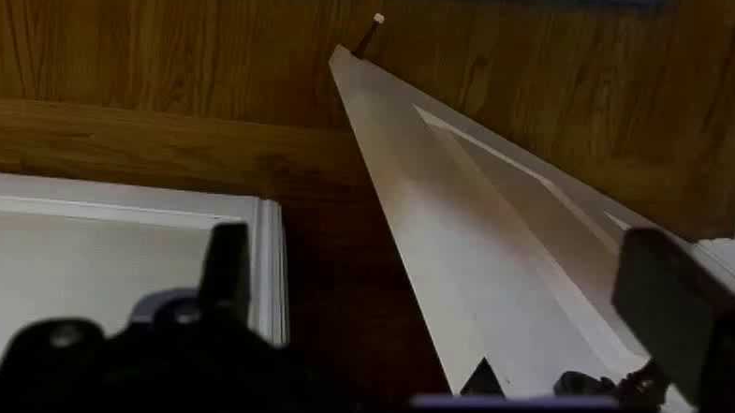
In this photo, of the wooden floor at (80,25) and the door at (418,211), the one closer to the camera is the door.
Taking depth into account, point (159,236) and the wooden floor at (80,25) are 376 mm apart.
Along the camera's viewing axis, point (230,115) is 1192 mm out.
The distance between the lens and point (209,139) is 1202 mm.
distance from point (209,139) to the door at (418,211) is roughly 732 mm
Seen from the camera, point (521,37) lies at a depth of 1209 mm.
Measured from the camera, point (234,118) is 1195 mm away.
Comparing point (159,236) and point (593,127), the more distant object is point (593,127).
